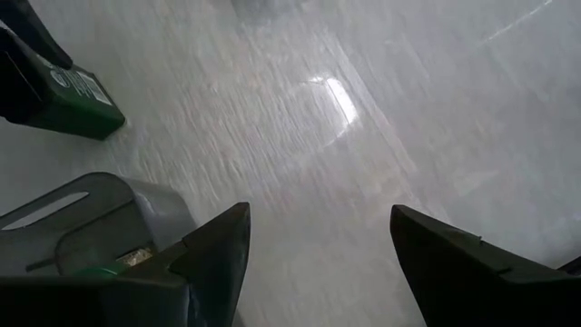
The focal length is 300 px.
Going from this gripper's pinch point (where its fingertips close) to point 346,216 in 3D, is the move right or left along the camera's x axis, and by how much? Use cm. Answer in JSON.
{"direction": "right", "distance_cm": 3.4}

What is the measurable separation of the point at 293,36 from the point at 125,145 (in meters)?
0.18

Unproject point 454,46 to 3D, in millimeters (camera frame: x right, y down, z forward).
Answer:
(141, -104, 257)

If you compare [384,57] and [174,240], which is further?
[384,57]

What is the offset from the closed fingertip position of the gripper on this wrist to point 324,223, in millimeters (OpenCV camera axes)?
(16, 31, 143)

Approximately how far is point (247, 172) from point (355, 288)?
0.14 metres

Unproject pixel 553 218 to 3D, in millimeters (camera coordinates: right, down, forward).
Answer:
(219, 45, 246)

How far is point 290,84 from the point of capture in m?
0.26

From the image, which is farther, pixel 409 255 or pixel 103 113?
pixel 103 113

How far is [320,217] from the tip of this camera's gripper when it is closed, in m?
0.15

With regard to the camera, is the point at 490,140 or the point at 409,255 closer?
the point at 409,255

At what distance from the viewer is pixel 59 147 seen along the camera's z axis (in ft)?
0.86

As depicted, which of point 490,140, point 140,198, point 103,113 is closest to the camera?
point 140,198

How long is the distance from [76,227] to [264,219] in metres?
0.16

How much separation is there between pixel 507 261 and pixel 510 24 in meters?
0.28

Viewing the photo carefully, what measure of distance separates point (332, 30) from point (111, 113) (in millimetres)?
201

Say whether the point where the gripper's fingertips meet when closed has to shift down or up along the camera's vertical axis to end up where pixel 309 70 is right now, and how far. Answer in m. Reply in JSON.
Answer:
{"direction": "up", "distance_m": 0.102}

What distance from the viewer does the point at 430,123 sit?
25.4 cm

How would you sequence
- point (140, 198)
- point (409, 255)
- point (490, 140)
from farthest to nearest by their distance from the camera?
point (490, 140) → point (140, 198) → point (409, 255)

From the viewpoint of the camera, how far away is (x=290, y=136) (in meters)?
0.26

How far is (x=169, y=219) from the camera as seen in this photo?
0.20 metres

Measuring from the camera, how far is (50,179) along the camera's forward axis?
261 millimetres

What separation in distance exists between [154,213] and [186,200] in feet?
0.23

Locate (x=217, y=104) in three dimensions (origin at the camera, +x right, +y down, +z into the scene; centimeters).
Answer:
(-6.7, -5.3, 26.0)

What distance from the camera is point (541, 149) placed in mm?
250

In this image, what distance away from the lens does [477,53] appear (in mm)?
256

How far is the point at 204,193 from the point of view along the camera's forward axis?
0.841ft
